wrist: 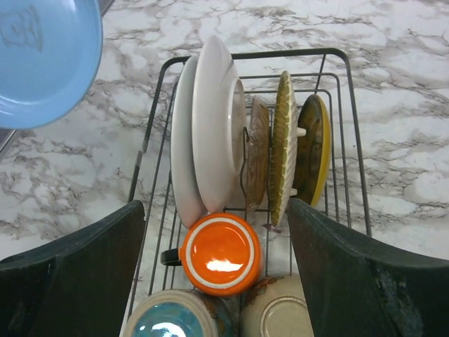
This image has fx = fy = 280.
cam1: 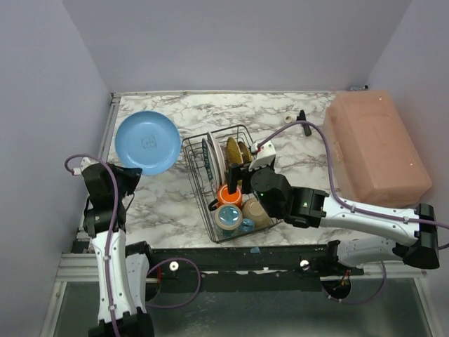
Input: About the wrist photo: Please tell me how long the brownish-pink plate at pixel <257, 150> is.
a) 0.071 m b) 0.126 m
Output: b
